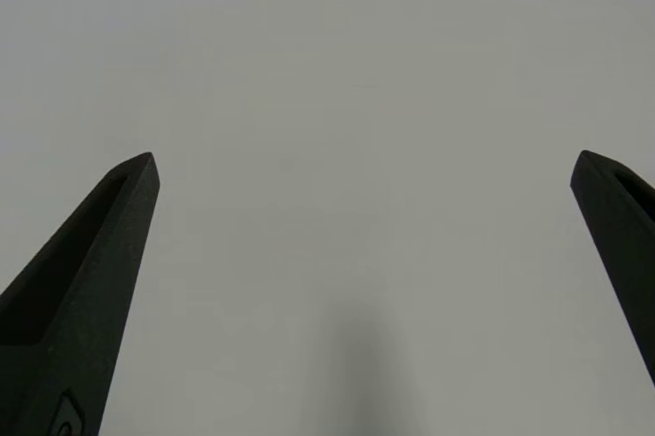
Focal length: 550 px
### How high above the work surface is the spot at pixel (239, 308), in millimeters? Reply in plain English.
The spot at pixel (239, 308) is 0 millimeters above the work surface.

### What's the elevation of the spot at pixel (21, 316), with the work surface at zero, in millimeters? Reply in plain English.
Measured up from the work surface, the spot at pixel (21, 316) is at 110 millimeters.

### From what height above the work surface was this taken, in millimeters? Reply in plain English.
The camera is 179 millimeters above the work surface.

